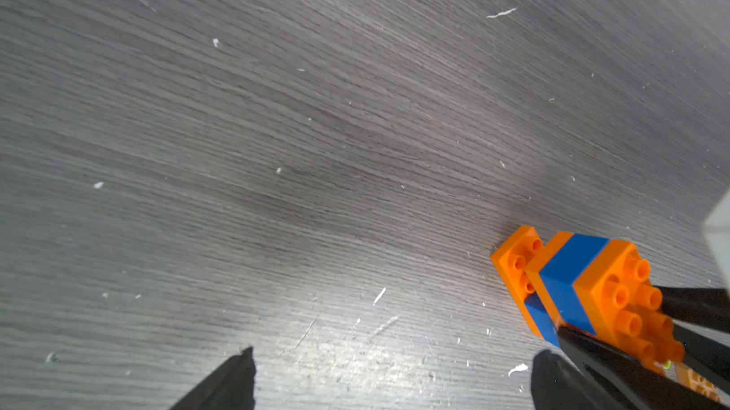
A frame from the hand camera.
The approach depth from the fingertips to the blue brick seen at column 561, row 272 is about 5.2 centimetres.
The side of the gripper that the blue brick seen at column 561, row 272 is on is the right.
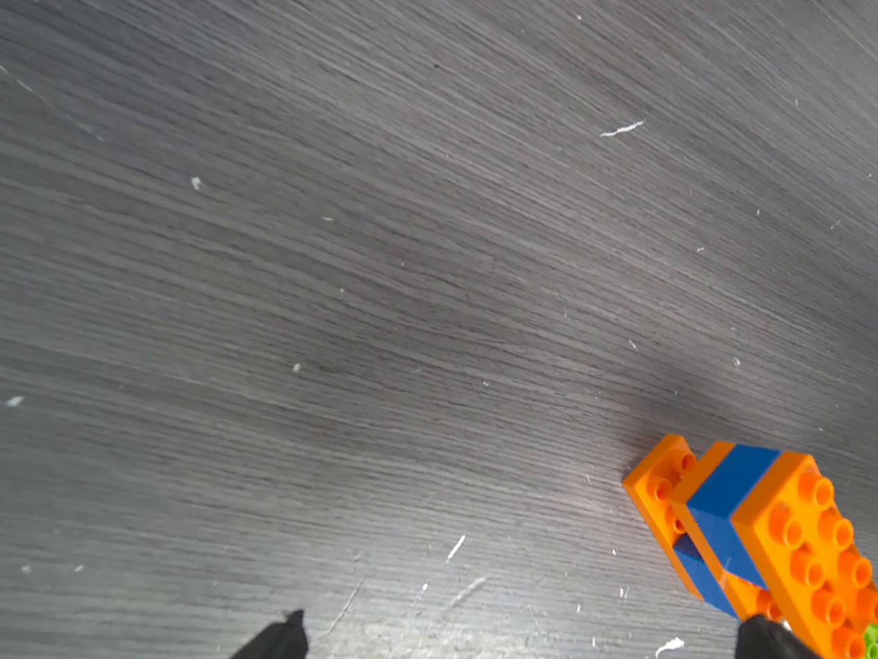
The approach depth from the fingertips to the blue brick seen at column 749, row 461 is about 7.0 centimetres.
The side of the gripper that the blue brick seen at column 749, row 461 is on is the right.
